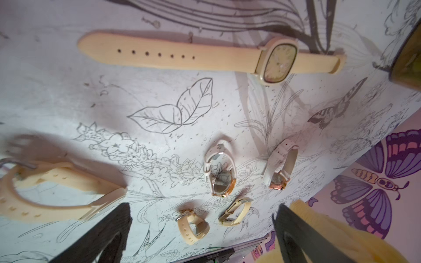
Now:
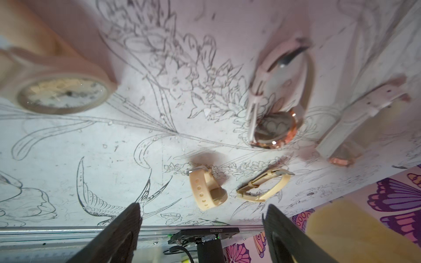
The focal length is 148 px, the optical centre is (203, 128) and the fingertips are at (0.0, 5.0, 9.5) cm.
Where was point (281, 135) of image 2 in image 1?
[227, 188]
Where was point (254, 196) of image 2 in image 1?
[230, 221]
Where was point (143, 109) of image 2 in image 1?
[142, 192]
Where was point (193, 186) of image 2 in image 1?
[181, 229]
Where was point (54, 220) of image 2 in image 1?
out of view
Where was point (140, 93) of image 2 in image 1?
[140, 186]
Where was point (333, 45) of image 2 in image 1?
[242, 136]
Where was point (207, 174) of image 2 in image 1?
[190, 216]
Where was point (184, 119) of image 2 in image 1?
[168, 189]
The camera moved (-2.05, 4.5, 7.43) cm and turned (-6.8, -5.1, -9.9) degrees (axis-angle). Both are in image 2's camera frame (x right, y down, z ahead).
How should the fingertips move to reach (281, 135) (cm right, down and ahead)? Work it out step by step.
In image 1: (227, 188)
Lens distortion: small
With the camera's turn undone = (227, 188) rotated by (6.8, 5.1, 9.9) degrees = (230, 173)
Disparity in x = 230 - 281 = -51 px
Pixels from centre = 230 - 203 = 27 px
Depth = (focal length * move right - pixels from centre * move ahead) / disparity = (148 * (-2.05) - 27 * 7.43) / (-51) = (-303.4 - 200.61) / (-51) = -504.01 / (-51) = 9.9 cm
Right of the camera = (x - centre x) * depth / focal length = (281 - 203) * 9.9 / 148 = 5.2 cm
Down from the camera = (y - centre y) * depth / focal length = (135 - 128) * 9.9 / 148 = 0.5 cm
From the fingertips = (right, down, depth) - fingertips = (5.2, 0.5, 9.9) - (0.0, 5.0, 9.5) = (5.2, -4.5, 0.4) cm
Between the fingers? no
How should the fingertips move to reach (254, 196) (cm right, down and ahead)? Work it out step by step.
In image 1: (230, 221)
Lens distortion: small, but non-square pixels can throw off triangulation
Depth by eye: about 19.4 cm
Right of the camera: about 6.7 cm
Down from the camera: about 8.3 cm
From the fingertips = (right, down, depth) - fingertips = (6.7, 8.3, 19.4) - (0.0, 5.0, 9.5) = (6.7, 3.3, 9.9) cm
Between the fingers? no
